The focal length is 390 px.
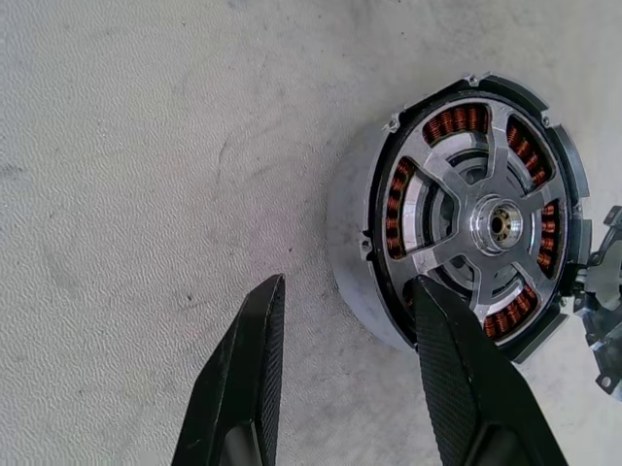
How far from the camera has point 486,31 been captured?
6.36 inches

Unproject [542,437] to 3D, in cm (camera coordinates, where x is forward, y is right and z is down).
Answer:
(5.6, 3.5, 3.0)

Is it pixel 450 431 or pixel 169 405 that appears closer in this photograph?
pixel 450 431

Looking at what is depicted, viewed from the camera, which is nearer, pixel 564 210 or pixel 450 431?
pixel 450 431

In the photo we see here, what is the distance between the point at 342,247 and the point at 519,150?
0.231 ft

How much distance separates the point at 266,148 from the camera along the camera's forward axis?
0.396 ft

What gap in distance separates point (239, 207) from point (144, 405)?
62mm

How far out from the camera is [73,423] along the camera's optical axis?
0.099 m

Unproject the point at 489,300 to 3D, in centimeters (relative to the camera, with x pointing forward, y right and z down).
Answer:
(12.0, 5.8, 2.1)

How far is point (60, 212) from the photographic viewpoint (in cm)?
10.0

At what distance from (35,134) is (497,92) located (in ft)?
0.450

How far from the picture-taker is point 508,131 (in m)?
0.128

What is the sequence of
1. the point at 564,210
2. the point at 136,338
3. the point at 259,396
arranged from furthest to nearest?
the point at 564,210 → the point at 136,338 → the point at 259,396

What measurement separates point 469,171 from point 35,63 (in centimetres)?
12.7

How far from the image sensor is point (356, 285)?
0.115 meters

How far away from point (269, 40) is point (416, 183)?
0.065 m

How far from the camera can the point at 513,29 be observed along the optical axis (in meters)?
0.169

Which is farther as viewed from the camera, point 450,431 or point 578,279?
point 578,279

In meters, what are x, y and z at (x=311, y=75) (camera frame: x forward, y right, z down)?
(0.127, 0.002, -0.052)

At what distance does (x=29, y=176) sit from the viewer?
98 mm

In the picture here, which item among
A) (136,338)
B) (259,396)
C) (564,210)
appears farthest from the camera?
(564,210)

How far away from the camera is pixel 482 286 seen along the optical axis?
0.387 feet

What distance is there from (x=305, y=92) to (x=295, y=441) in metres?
0.113
